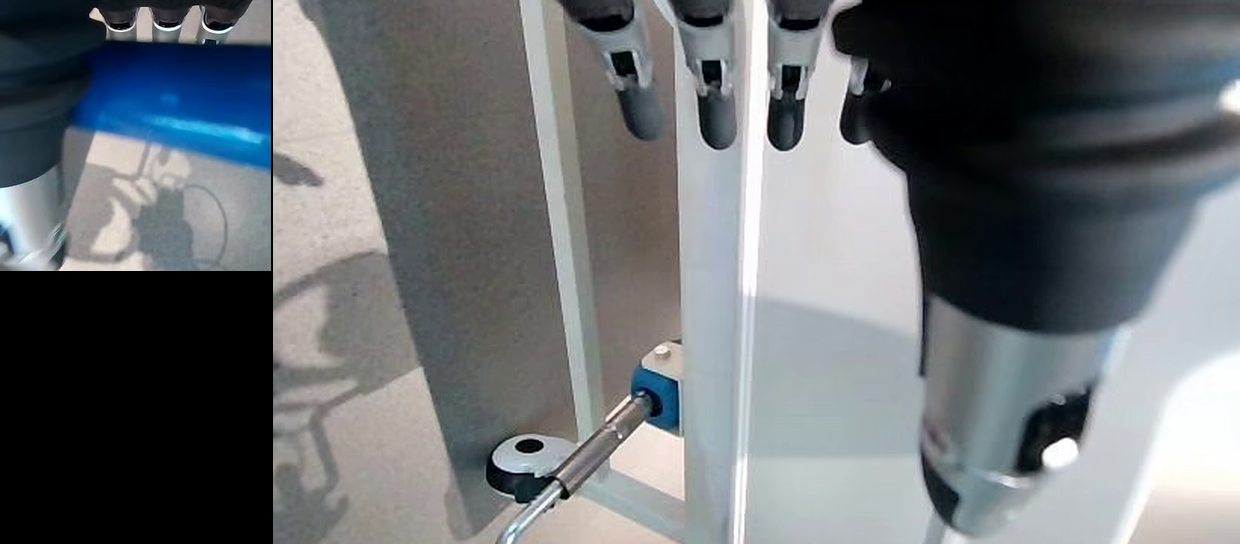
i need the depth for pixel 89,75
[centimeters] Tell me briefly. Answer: Roughly 7.0 cm from the viewpoint.
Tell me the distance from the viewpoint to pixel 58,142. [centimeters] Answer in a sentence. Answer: It's roughly 9.1 cm from the lens.
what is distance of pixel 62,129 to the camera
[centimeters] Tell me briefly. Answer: About 8.5 cm.
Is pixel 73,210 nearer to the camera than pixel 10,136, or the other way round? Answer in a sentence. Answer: I'd say pixel 10,136.
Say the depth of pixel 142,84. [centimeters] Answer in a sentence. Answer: It's 8.5 cm away.
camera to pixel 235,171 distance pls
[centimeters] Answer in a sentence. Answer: Its depth is about 50.0 cm.
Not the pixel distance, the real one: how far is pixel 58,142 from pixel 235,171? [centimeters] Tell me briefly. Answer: Approximately 47.4 cm.
